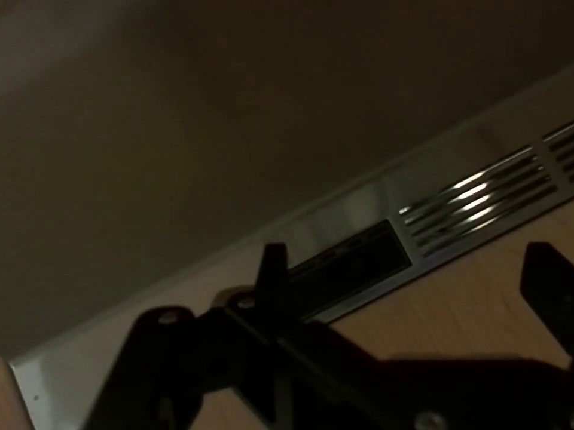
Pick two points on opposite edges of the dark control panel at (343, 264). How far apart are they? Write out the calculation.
True size ≈ 3.1 cm
Opposite edges: (334, 245), (358, 292)
Size in pixels = √((358 - 334)² + (292 - 245)²) = 53 px
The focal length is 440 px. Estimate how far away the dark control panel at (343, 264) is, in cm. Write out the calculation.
Depth = focal length × true size / size in pixels = 440 × 3.1 / 53 = 25.7 cm
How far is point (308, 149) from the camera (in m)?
0.231
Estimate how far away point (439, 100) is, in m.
0.240
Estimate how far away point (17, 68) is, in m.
0.146
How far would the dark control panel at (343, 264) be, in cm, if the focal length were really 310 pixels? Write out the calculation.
Depth = focal length × true size / size in pixels = 310 × 3.1 / 53 = 18.1 cm
